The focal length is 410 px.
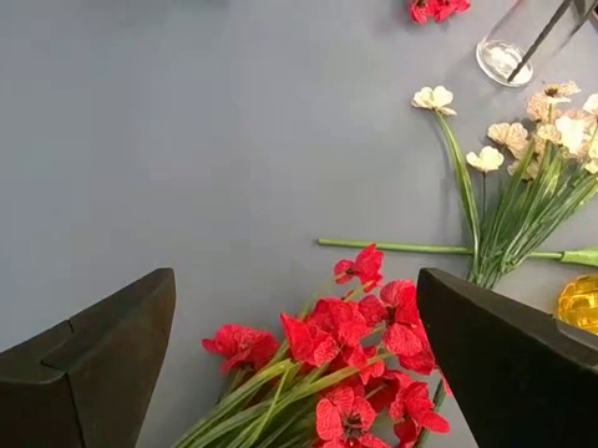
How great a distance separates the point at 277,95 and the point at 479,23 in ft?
0.747

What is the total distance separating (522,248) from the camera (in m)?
0.280

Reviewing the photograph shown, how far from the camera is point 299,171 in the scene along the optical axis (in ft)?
0.962

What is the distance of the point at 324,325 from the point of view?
0.664 ft

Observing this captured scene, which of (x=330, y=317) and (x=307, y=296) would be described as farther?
(x=307, y=296)

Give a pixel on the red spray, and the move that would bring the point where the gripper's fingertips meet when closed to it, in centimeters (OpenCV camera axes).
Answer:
(351, 336), offset (2.1, 3.3, 7.2)

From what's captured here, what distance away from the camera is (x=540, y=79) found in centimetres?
38.3

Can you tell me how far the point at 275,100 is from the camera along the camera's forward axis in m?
0.315

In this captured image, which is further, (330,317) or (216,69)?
(216,69)

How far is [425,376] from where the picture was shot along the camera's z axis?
252 millimetres

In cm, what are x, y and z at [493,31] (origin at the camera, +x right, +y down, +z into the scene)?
(17.5, -17.4, 37.4)

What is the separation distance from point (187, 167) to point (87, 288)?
0.102 metres

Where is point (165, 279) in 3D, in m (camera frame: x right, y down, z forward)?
(-0.032, 0.013, 0.094)

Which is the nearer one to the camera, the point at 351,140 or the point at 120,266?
the point at 120,266

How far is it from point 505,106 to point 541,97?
0.103 feet

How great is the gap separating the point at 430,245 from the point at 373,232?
0.041 meters

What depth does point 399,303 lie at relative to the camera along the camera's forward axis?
0.191 metres

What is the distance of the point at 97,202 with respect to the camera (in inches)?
10.00
